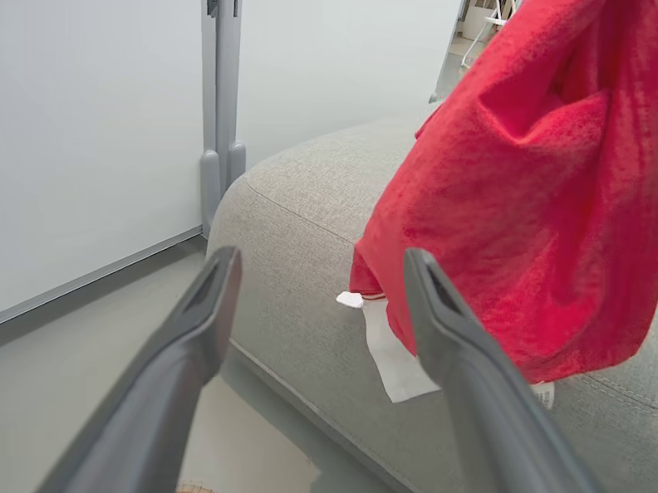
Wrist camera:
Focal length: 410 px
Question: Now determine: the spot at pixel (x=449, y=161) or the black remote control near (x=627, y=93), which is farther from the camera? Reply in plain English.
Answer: I don't see any black remote control in this image.

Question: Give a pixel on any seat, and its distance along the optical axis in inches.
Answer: (x=310, y=202), 17.4 in

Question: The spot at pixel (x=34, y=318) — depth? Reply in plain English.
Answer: Looking through the camera, the spot at pixel (x=34, y=318) is about 25.6 in away.

